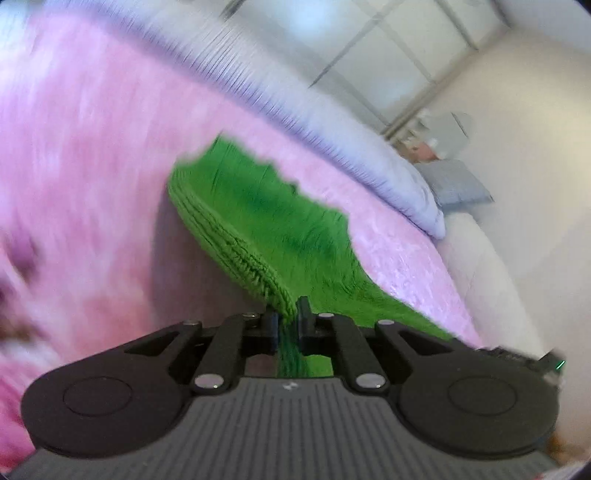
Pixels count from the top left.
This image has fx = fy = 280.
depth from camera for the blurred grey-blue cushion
49.5 in

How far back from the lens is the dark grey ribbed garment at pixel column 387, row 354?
There isn't a dark grey ribbed garment in this view.

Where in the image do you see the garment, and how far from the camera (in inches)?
column 280, row 225, 16.4 in

